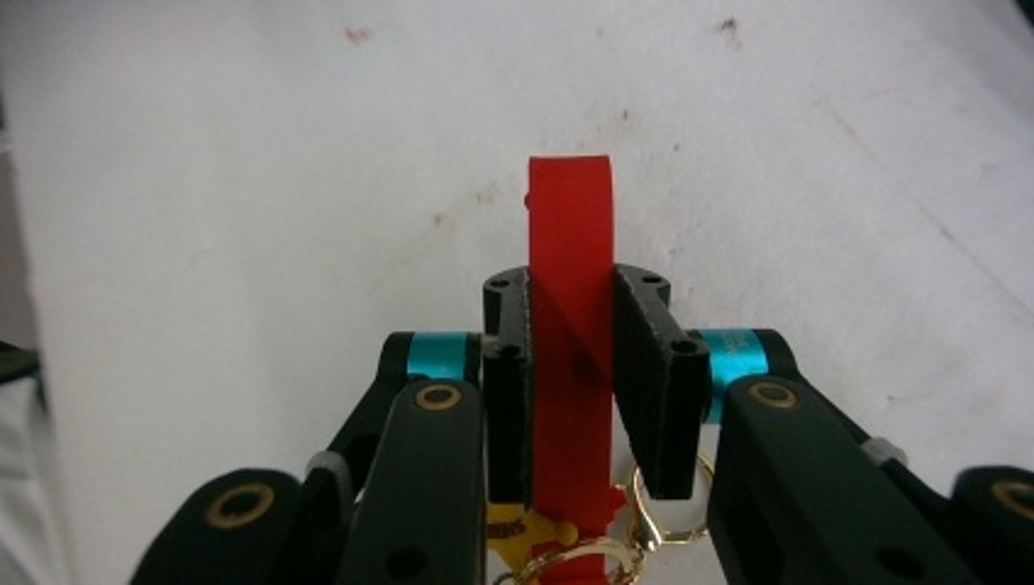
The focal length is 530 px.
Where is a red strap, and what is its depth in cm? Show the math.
Position in the image: (569, 198)
Endpoints: (569, 159), (575, 525)
Size in the image = √((575 − 569)² + (525 − 159)²) = 366 px
Actual size ≈ 7.6 cm
Distance = focal length × actual size ÷ size in the image = 530 × 7.6 ÷ 366 = 11.0 cm
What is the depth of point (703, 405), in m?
0.08
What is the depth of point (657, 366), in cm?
8.0
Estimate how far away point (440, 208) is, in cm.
17.6
